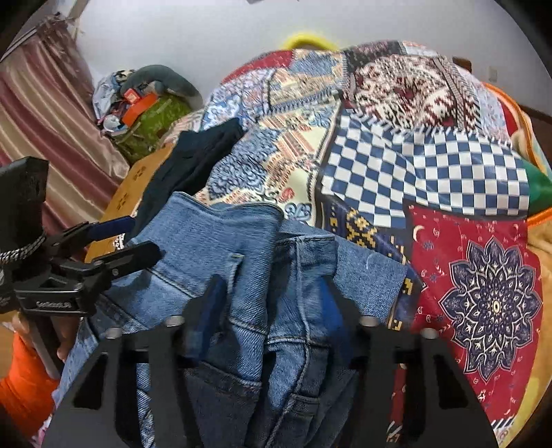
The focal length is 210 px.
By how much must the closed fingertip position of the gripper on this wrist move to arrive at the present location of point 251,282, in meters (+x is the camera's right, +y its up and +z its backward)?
(-0.011, 0.008, 0.017)

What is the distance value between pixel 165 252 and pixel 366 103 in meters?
0.27

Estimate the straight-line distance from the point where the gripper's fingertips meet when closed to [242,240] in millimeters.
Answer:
35

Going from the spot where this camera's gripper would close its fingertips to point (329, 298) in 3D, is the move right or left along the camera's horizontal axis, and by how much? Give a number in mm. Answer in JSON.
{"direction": "right", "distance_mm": 26}

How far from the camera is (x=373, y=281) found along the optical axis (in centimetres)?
10.7

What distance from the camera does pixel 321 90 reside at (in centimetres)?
33.3

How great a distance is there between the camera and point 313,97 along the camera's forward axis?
0.34 meters

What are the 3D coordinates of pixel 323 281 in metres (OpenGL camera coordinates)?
(0.027, -0.026, -0.103)

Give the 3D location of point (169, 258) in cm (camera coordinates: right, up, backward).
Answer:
(-7.1, -2.2, -14.0)

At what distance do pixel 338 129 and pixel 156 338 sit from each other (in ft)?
0.81

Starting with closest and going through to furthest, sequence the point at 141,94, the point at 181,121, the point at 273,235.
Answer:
the point at 273,235 → the point at 181,121 → the point at 141,94

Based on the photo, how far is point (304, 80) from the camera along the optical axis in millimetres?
363

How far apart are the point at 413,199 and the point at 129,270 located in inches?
10.01

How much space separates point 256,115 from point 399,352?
0.48 metres

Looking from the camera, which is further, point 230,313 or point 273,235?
point 273,235

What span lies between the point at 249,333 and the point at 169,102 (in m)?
1.69

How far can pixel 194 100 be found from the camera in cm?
139.4

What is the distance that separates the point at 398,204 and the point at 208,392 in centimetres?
21.0

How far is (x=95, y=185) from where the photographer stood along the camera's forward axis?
121.2 cm

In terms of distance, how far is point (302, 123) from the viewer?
0.23 metres

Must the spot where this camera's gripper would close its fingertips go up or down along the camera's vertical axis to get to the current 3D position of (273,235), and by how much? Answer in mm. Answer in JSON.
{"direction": "up", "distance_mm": 32}

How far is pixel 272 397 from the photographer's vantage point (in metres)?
0.08

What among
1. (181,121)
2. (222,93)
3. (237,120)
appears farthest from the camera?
(181,121)

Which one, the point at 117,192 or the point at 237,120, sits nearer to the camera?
the point at 237,120

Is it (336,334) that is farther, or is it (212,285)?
(212,285)

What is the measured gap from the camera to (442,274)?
12.1 cm

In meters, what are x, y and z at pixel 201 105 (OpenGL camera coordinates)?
(-0.547, 0.989, -1.440)
